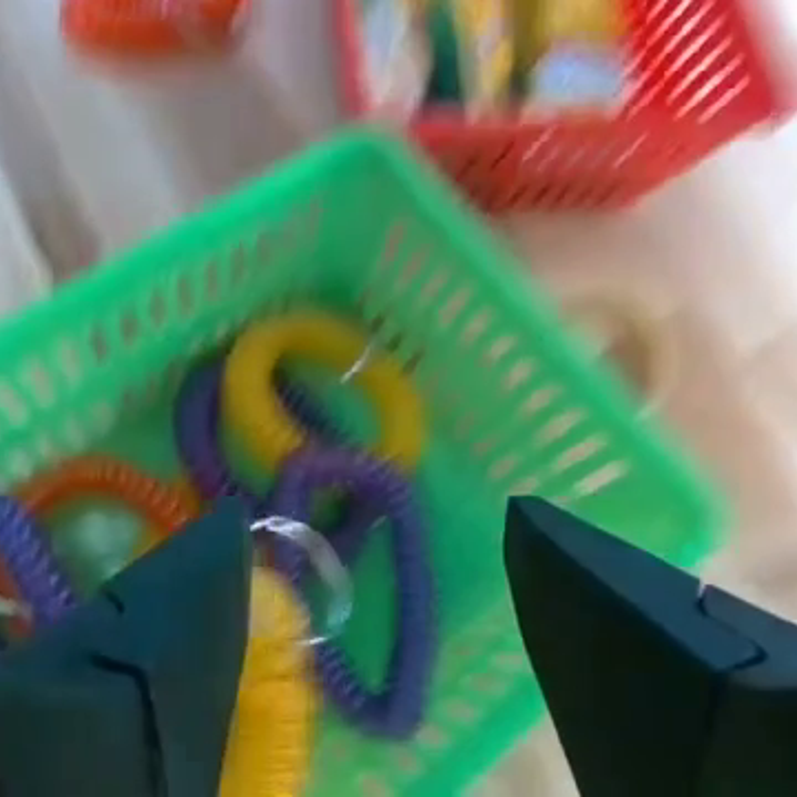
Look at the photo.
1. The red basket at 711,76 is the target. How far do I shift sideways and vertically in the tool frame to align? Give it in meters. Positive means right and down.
0.096, -0.070
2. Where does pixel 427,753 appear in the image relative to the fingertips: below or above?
below
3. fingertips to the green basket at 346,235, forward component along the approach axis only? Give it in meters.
0.080
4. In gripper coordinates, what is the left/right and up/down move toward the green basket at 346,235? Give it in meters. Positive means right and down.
-0.006, -0.032
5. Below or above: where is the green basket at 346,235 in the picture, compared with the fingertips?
above
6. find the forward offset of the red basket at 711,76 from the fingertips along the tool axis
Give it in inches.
4.7
